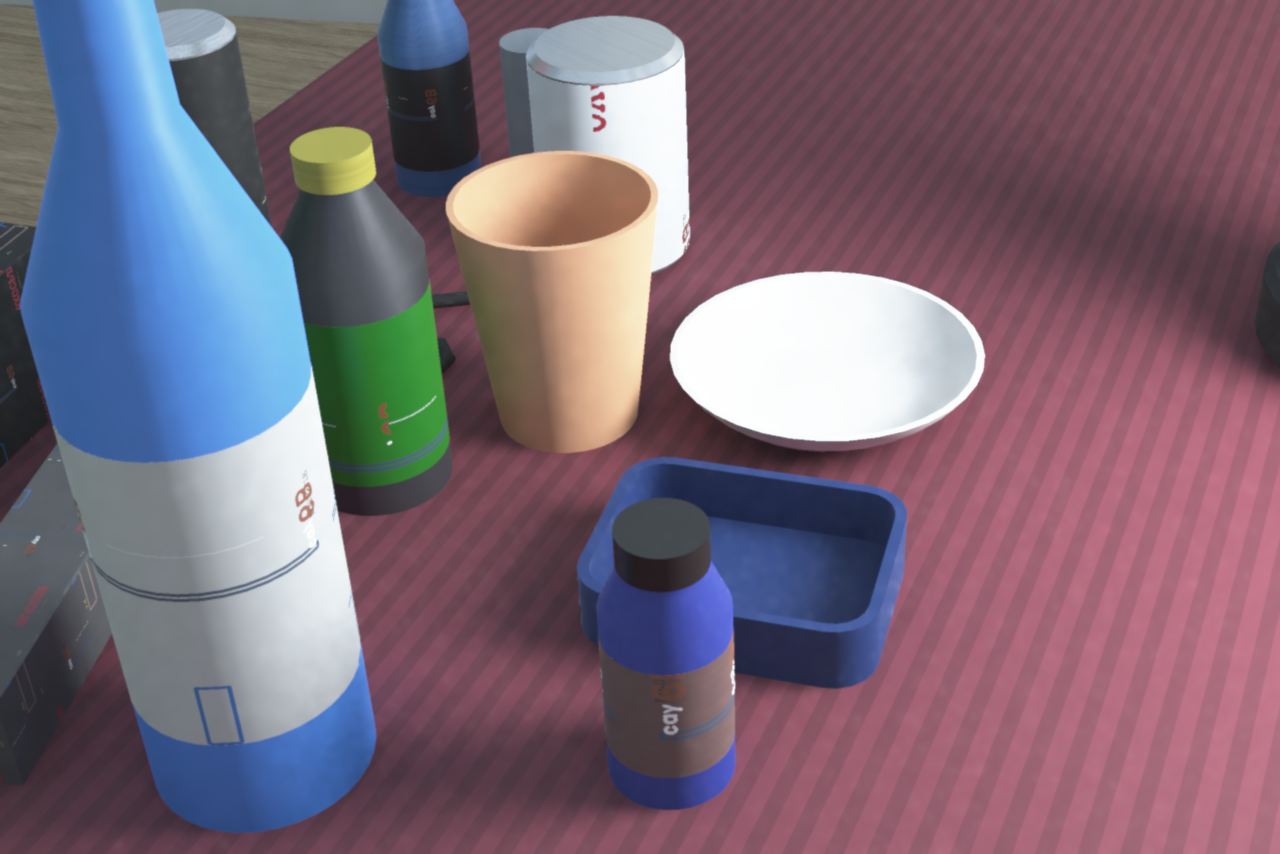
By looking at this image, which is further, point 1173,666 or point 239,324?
point 1173,666

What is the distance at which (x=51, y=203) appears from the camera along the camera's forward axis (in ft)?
1.53

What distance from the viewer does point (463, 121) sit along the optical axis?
0.92 meters

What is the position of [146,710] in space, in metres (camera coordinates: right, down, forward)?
(-0.156, 0.090, 0.555)

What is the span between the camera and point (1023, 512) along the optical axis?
0.69m

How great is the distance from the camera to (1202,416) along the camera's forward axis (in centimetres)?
74.2

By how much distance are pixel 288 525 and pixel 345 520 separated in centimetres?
19.1

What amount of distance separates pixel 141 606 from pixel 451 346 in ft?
1.02

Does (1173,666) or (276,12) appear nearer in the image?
(1173,666)

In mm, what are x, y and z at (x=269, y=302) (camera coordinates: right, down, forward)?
(-102, -34, 484)

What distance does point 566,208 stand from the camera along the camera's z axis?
74.8 centimetres

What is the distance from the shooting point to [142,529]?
19.76 inches

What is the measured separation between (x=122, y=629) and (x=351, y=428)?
6.60 inches

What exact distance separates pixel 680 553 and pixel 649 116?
33.7 centimetres

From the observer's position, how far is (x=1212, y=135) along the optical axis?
95.8 centimetres

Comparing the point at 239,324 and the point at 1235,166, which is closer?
the point at 239,324

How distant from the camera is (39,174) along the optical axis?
3.12 m

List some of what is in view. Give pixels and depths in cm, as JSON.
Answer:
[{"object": "bottle", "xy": [667, 658], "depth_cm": 53.5}, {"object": "bowl", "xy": [827, 359], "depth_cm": 78.3}]
